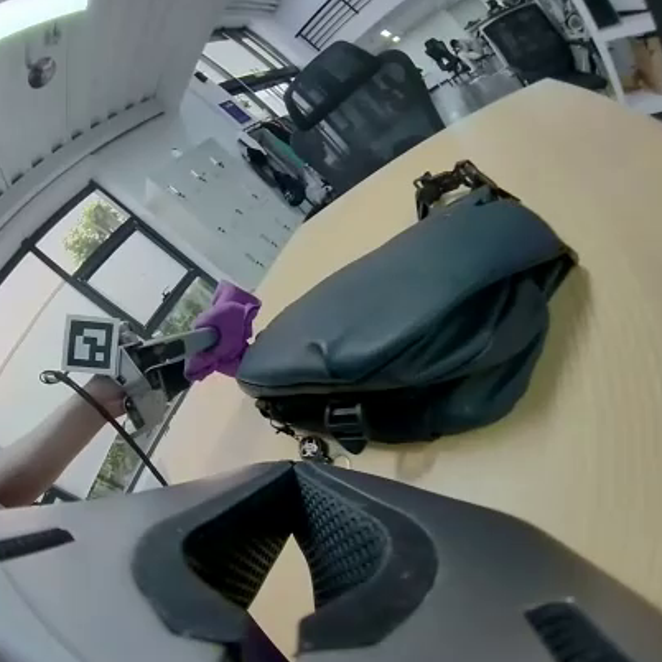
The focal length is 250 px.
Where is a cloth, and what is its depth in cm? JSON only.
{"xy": [223, 328], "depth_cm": 33.2}
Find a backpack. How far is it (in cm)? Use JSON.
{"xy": [419, 335], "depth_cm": 10.7}
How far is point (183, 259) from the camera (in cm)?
252.0
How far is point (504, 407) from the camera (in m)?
0.120
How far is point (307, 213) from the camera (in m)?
3.043
